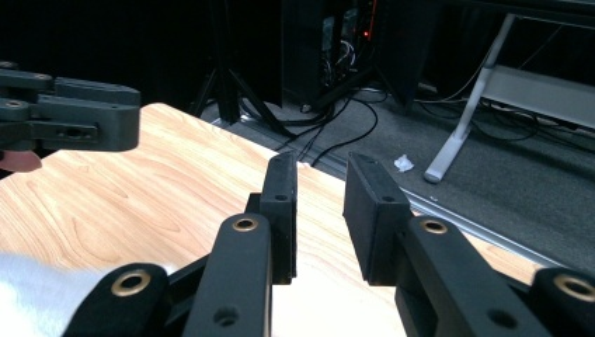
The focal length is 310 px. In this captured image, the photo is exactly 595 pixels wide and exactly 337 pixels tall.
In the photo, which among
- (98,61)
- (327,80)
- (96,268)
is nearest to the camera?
(96,268)

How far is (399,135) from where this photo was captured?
1547 millimetres

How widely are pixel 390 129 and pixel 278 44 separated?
0.71m

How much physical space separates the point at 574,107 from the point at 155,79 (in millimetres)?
1665

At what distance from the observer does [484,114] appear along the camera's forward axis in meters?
1.69

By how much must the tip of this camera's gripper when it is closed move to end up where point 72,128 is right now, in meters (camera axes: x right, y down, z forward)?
(-0.116, -0.025, 0.032)

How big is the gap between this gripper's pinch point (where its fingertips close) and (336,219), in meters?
0.26

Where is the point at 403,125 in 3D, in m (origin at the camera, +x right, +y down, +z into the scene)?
(0.563, -0.225, 1.611)

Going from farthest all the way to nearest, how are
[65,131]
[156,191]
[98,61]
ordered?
[98,61], [156,191], [65,131]

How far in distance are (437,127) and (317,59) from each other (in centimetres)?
72.9

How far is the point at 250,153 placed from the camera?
0.45 metres

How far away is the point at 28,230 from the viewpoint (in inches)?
13.87

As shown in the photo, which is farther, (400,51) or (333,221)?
(400,51)

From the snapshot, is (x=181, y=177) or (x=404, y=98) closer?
(x=181, y=177)

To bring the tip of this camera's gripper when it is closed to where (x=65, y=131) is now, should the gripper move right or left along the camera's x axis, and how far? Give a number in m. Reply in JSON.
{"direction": "left", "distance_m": 0.119}

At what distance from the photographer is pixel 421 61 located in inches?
51.43

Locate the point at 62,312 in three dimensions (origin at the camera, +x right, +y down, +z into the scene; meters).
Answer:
(-0.219, 0.134, 0.282)

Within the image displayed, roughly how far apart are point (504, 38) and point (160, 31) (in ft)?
4.36

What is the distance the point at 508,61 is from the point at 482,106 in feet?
1.05

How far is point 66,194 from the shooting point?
395 millimetres

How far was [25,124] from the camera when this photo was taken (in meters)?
0.14

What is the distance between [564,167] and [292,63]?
4.319 feet

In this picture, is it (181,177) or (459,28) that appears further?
(459,28)

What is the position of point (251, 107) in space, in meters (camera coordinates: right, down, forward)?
(-0.247, -0.333, 1.675)

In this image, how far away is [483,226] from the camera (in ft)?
3.63

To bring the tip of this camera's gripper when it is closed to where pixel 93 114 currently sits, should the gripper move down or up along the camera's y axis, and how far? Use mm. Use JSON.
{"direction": "up", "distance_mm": 33}

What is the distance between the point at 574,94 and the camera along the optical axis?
114.9cm
